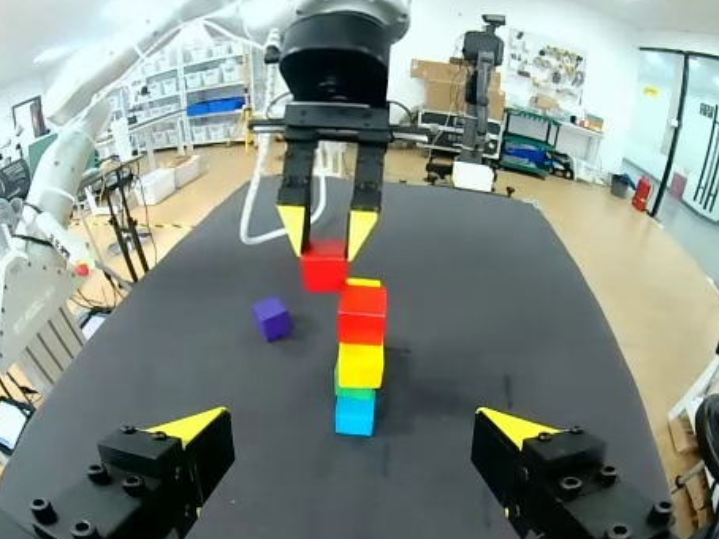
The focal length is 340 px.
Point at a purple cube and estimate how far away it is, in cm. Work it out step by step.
Pixel: (271, 314)
Endpoints: (265, 300), (281, 337)
Apparent size = sqrt((281 - 265)^2 + (337 - 300)^2) = 40 px
True size ≈ 4.2 cm
Distance from the camera = focal length * true size / apparent size = 340 * 4.2 / 40 = 35.7 cm
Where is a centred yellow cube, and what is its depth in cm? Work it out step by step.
Pixel: (360, 362)
Endpoints: (337, 365), (381, 368)
Apparent size = sqrt((381 - 337)^2 + (368 - 365)^2) = 44 px
True size ≈ 3.1 cm
Distance from the camera = focal length * true size / apparent size = 340 * 3.1 / 44 = 24.0 cm
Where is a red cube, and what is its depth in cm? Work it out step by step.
Pixel: (325, 260)
Endpoints: (324, 241), (324, 290)
Apparent size = 290 - 241 = 49 px
True size ≈ 3.6 cm
Distance from the camera = focal length * true size / apparent size = 340 * 3.6 / 49 = 25.0 cm
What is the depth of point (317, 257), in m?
0.231
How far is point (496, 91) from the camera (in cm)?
283.4
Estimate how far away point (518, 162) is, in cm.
334.9
